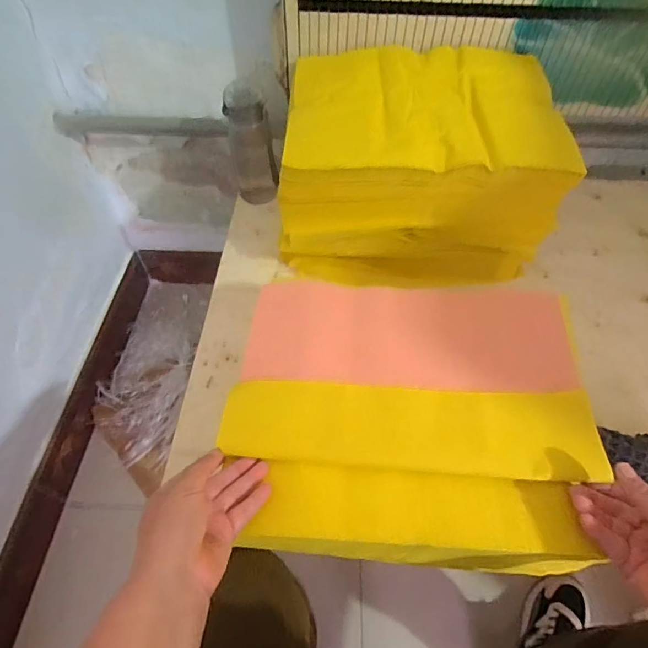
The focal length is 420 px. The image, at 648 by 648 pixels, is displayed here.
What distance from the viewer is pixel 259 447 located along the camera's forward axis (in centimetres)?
39.8

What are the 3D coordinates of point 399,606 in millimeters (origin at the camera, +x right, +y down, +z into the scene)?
(136, 508, 747)

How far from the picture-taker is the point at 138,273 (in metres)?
1.104

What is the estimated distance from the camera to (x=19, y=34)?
0.702m

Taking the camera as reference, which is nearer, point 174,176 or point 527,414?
point 527,414

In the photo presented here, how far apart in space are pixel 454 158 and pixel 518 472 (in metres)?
0.347

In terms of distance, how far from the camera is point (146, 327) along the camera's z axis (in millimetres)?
1065

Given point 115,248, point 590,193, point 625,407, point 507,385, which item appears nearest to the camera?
point 507,385

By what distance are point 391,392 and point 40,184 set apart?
30.14 inches

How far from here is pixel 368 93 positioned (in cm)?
56.2

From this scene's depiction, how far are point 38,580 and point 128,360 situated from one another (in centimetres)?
46.2

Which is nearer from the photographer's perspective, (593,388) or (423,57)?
(593,388)

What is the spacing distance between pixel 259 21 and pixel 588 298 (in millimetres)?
704

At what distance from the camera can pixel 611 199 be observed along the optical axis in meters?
0.752

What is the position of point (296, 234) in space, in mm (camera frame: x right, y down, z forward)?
(-38, -122, 569)

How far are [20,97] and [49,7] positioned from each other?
155 mm

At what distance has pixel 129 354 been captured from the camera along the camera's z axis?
1.032 meters

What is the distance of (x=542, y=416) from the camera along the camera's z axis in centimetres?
40.4

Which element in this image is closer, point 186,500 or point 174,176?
point 186,500

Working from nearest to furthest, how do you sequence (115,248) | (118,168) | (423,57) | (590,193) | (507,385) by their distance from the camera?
(507,385) < (423,57) < (590,193) < (118,168) < (115,248)

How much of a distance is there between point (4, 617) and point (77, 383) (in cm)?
40.8

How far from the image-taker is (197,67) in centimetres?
75.9

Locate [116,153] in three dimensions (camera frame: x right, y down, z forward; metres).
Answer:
(-0.453, -0.373, 0.910)
